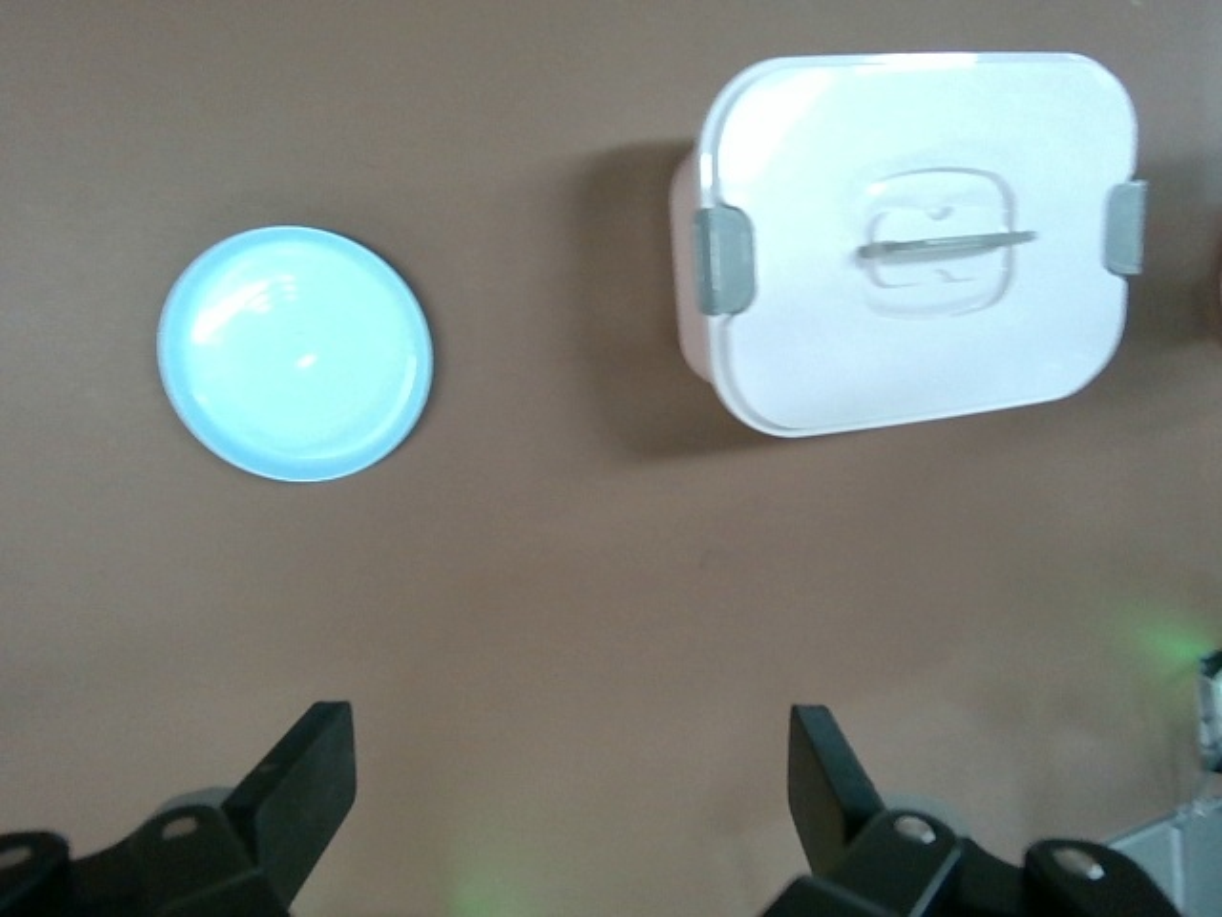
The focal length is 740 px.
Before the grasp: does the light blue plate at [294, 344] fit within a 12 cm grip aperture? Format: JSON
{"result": false}

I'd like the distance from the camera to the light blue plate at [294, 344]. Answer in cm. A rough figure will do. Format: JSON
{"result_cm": 54}

